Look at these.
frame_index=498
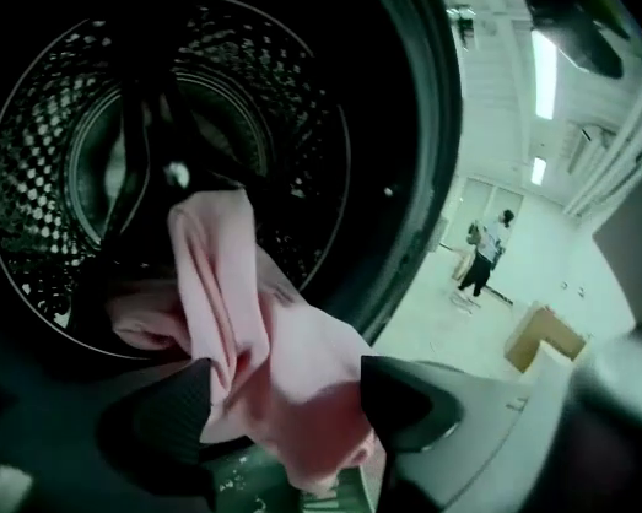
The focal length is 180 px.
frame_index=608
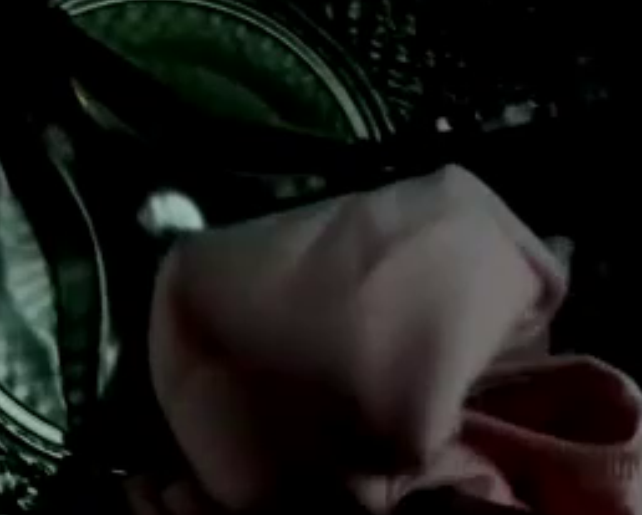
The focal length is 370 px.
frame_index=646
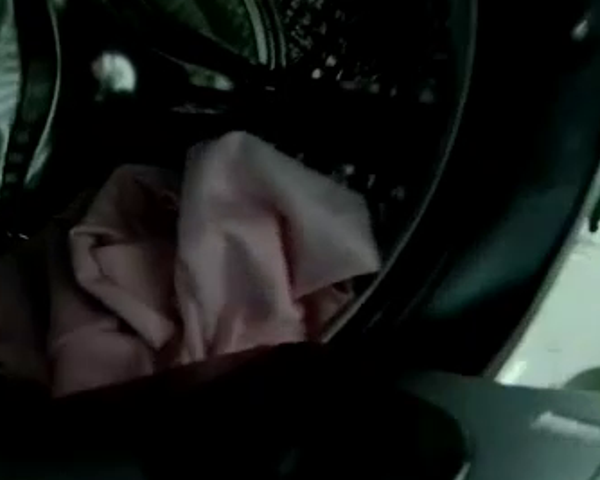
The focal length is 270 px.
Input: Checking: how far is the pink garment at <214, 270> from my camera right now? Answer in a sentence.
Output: Its depth is about 13.9 centimeters.
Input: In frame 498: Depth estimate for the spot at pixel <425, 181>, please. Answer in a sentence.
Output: Its depth is about 17.2 centimeters.
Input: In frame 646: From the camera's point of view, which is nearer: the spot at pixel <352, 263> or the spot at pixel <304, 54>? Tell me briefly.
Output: the spot at pixel <352, 263>
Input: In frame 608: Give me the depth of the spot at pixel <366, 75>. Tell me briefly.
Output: 42.0 centimeters, roughly.
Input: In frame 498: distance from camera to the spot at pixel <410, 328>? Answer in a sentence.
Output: I'd estimate 147.0 centimeters.
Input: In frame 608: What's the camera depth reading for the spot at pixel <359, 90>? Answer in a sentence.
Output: Its depth is about 43.1 centimeters.
